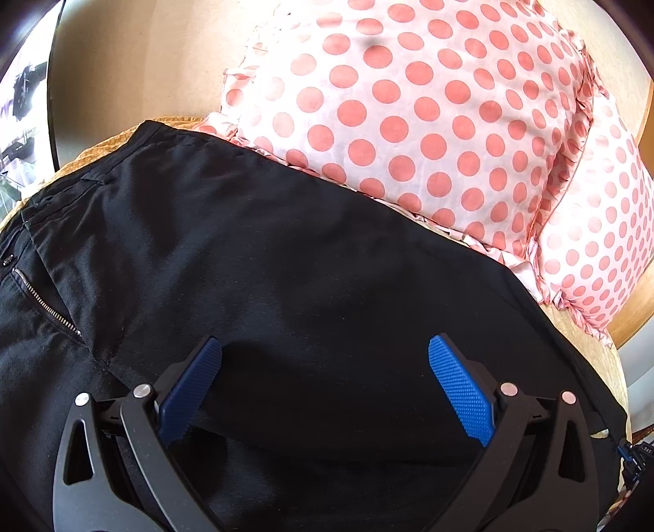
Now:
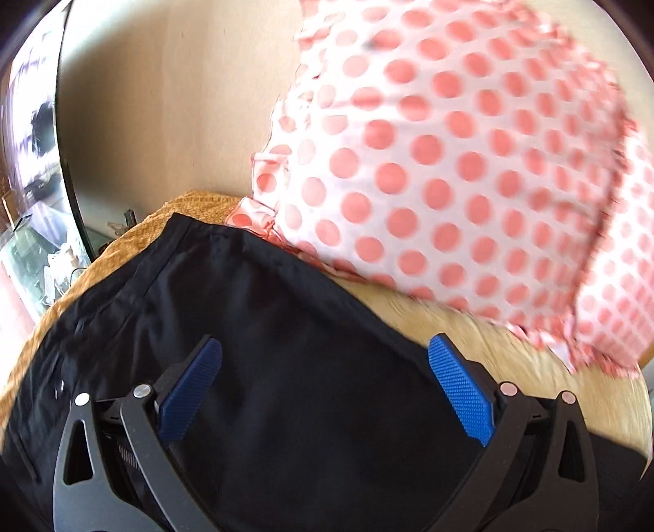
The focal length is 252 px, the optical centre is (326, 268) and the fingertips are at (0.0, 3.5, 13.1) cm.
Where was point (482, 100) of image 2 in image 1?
[434, 27]
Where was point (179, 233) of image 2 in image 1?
[148, 133]
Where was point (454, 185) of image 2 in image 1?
[404, 90]
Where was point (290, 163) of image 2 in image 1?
[257, 77]
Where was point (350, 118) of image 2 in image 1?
[318, 34]
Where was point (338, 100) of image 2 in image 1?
[308, 22]
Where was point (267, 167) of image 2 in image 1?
[237, 83]
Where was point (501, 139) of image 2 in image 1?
[450, 58]
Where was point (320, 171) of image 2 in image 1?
[285, 84]
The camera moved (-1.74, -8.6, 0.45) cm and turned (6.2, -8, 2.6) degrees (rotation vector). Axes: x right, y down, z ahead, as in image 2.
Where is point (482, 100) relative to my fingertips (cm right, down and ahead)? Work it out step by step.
In image 1: (434, 27)
Lens distortion: too large to triangulate
Depth ≈ 15.5 cm
Right of the camera ≈ 14.0 cm
Down from the camera ≈ -15.0 cm
Offset = (right, down, depth) - fingertips = (14.0, -15.0, 15.5) - (0.0, 3.5, 13.1) = (14.0, -18.5, 2.4) cm
Would the fingertips close on that exact spot? no
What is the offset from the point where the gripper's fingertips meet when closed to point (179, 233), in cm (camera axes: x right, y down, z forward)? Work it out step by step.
In image 1: (148, 133)
Lens distortion: too large to triangulate
Depth ≈ 25.2 cm
Right of the camera ≈ -16.8 cm
Down from the camera ≈ -4.0 cm
Offset = (right, down, depth) - fingertips = (-16.8, -4.0, 25.2) - (0.0, 3.5, 13.1) = (-16.8, -7.5, 12.1) cm
Would the fingertips close on that exact spot? no
